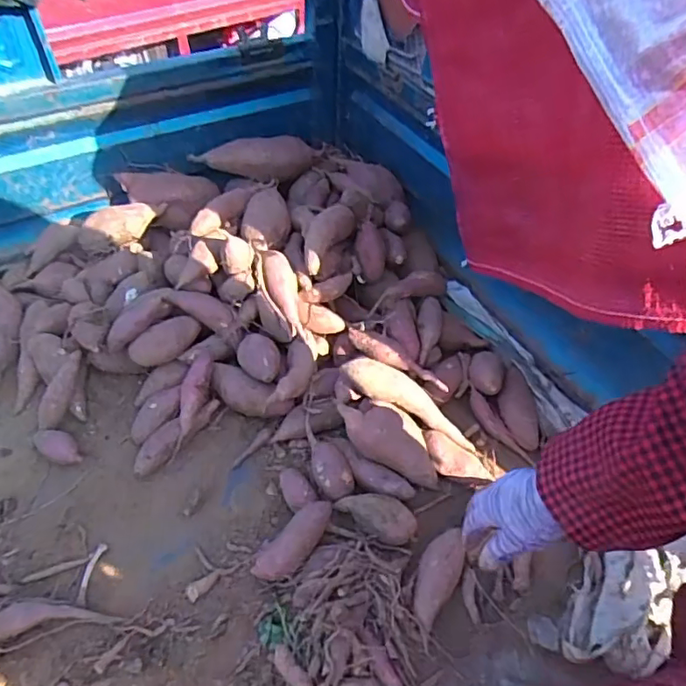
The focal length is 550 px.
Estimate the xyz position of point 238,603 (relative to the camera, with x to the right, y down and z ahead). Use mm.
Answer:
(-120, 299, 634)

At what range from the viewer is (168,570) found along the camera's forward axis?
66.6 cm

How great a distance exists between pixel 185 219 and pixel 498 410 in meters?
0.63

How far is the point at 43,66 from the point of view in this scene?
84.5cm

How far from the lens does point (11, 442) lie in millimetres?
797

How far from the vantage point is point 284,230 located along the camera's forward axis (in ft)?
2.85

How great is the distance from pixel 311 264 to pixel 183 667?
0.51m

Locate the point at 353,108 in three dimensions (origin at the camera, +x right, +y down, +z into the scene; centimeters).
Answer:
(2.2, -47.2, 111.0)

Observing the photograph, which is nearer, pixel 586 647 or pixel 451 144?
pixel 586 647

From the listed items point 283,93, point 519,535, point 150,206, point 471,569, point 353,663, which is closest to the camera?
point 519,535

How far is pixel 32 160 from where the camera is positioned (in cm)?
91.2

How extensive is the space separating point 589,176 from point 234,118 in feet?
2.38

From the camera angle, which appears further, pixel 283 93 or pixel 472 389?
pixel 283 93

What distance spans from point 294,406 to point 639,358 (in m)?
0.45

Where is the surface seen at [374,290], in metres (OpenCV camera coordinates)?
(0.050, -0.083, 0.883)

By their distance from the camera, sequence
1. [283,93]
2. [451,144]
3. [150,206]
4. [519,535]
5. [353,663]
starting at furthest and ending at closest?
[283,93]
[150,206]
[451,144]
[353,663]
[519,535]

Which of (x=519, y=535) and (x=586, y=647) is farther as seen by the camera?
(x=586, y=647)

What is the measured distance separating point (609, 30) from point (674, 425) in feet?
1.04

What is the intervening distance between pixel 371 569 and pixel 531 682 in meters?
0.21

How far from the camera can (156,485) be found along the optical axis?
0.74 meters

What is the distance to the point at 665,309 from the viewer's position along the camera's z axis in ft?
1.61

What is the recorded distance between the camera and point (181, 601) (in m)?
0.64

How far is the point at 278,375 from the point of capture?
78.8 cm
